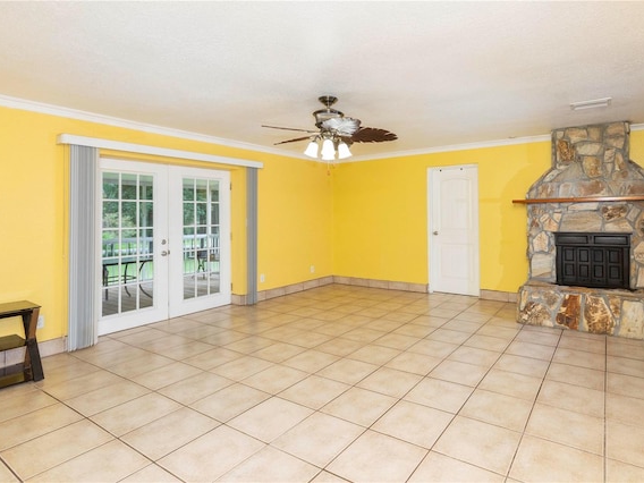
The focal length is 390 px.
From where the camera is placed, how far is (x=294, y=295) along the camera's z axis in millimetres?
6795

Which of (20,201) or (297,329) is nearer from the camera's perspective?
(20,201)

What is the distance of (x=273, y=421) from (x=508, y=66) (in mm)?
3169

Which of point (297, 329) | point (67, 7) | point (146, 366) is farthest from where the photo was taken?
point (297, 329)

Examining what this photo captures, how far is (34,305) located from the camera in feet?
11.7

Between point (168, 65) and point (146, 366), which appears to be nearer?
point (168, 65)

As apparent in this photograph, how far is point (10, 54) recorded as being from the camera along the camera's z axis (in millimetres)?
2804

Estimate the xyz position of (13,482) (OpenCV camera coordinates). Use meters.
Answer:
(-1.62, 1.26, 2.07)

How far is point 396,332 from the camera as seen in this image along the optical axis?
14.9ft

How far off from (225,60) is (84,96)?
173 cm

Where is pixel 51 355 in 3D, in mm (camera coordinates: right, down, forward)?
(-2725, 1150, 3984)

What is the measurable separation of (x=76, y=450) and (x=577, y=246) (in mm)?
5622

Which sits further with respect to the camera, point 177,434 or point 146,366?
point 146,366

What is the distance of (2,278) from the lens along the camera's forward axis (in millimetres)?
3720

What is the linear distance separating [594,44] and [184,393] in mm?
3939

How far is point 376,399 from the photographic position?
2.89 metres

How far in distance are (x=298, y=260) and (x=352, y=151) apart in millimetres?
2159

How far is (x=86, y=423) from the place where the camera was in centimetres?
264

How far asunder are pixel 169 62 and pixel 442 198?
4903 millimetres

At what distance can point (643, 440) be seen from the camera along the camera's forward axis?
2.28 meters

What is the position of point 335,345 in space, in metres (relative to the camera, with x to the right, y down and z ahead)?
(0.14, 1.11, 4.15)

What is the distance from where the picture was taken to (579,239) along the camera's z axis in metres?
4.96

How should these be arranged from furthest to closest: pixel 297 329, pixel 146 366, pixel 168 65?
1. pixel 297 329
2. pixel 146 366
3. pixel 168 65
